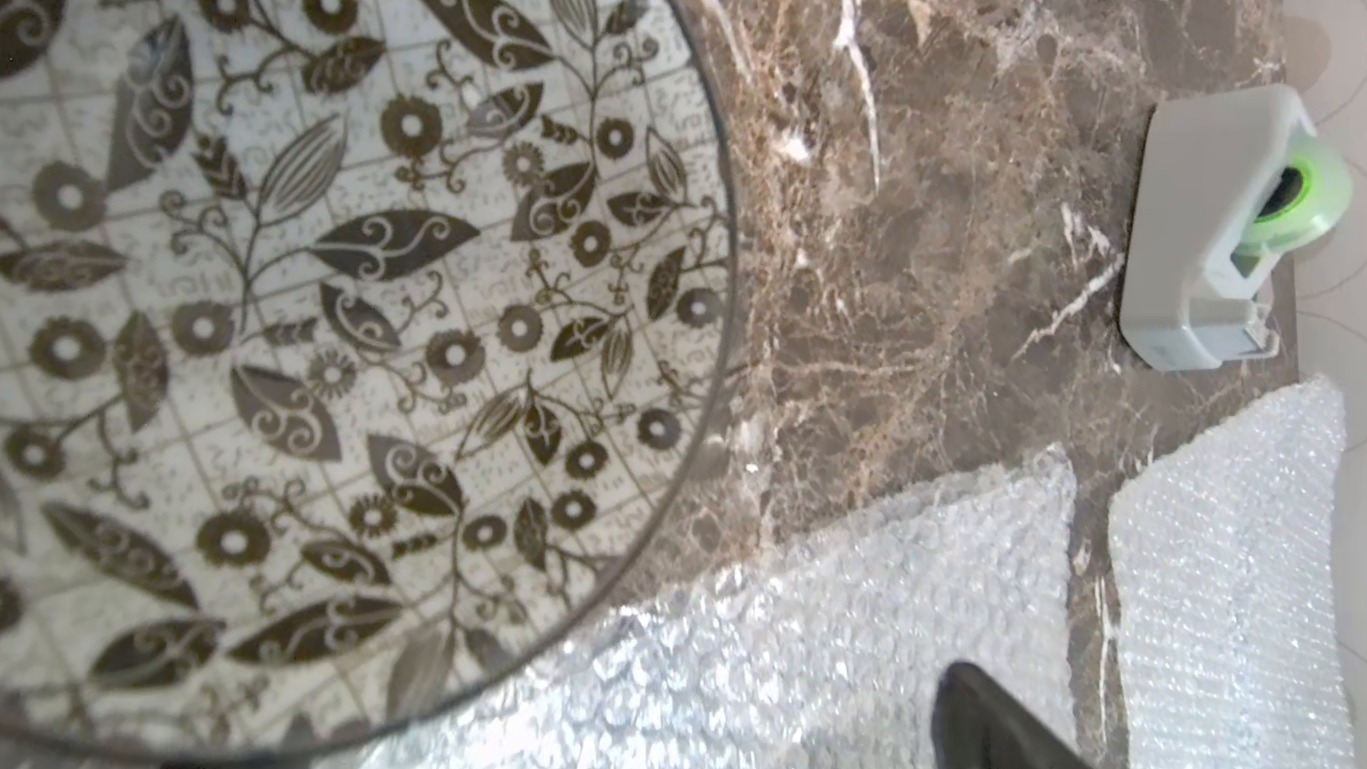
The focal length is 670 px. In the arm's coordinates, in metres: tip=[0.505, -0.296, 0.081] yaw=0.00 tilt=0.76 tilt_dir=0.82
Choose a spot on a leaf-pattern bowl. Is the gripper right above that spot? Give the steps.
Leaf-pattern bowl: at (208, 242)
Spot straight below the gripper: (466, 586)
Offset right in the picture ≈ -0.050 m
Offset up in the picture ≈ 0.064 m
Picture right, in the arm's axes = (cos(yaw), sin(yaw)) = (cos(0.00), sin(0.00)) = (1.000, 0.000)
Picture up, in the arm's axes = (-sin(yaw), cos(yaw)) = (0.000, 1.000)
Move = offset right × picture right + offset up × picture up = -0.050 × (1.000, 0.000) + 0.064 × (0.000, 1.000) = (-0.050, 0.064) m
Target = tip + move = (0.505, -0.296) + (-0.050, 0.064) = (0.455, -0.232) m
Length of the move = √((-0.050)² + 0.064²) = 0.081 m
Lined up (within 0.02 m)? 0.081 ≥ 0.02, so no
